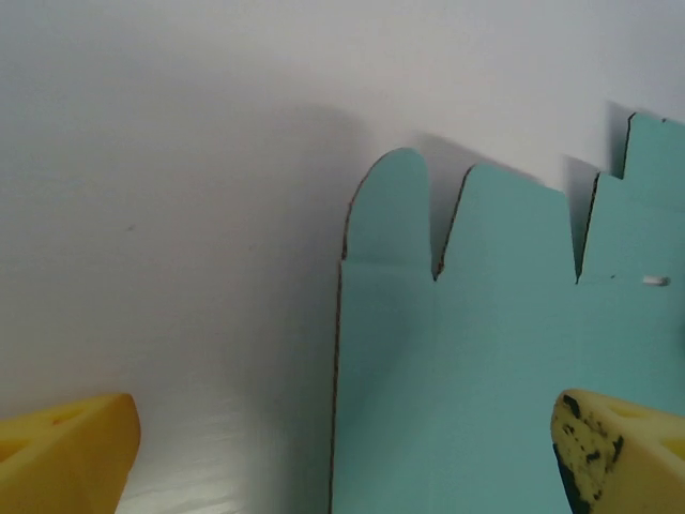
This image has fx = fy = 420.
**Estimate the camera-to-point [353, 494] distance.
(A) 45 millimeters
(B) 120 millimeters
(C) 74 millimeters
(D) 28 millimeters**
B

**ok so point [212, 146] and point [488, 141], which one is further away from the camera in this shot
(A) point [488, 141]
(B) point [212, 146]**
A

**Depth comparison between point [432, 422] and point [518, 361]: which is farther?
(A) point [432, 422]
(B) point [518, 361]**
B

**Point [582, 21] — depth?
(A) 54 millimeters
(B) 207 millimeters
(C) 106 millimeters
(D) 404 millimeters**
B

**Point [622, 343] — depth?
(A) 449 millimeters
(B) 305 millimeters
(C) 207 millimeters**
C

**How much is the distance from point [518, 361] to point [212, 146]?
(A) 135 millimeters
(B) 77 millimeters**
A

